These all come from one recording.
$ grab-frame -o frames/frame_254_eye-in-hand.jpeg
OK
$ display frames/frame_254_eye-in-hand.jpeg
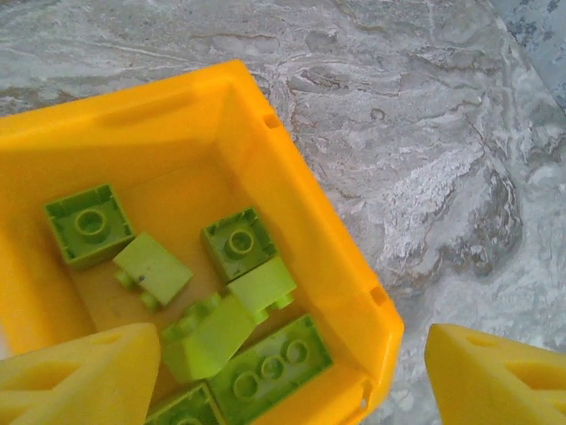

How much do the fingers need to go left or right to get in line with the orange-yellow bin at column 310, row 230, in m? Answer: 0.008 meters to the right.
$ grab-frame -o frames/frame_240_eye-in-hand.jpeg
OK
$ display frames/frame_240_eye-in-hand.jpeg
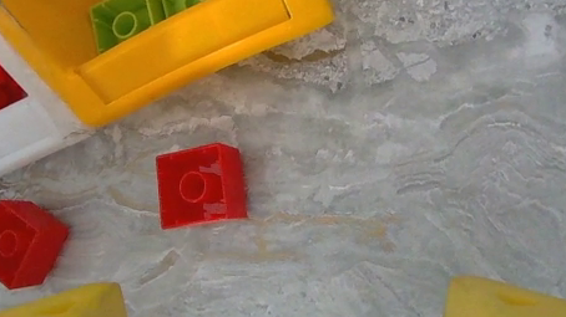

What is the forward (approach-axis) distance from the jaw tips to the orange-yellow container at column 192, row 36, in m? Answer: 0.123 meters.
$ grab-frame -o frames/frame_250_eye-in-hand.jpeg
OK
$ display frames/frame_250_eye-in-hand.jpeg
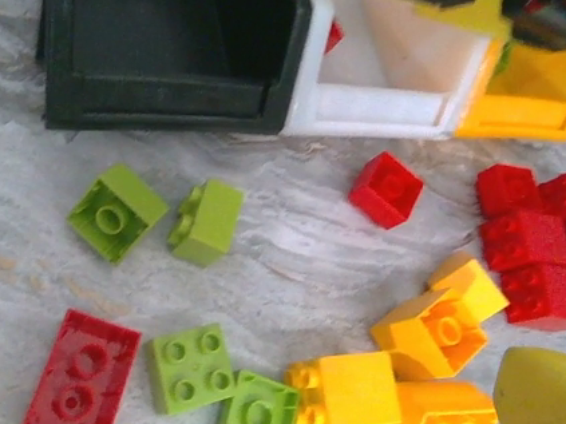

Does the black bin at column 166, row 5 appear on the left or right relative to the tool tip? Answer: Left.
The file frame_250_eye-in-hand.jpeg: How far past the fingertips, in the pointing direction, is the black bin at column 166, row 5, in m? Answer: 0.263 meters.
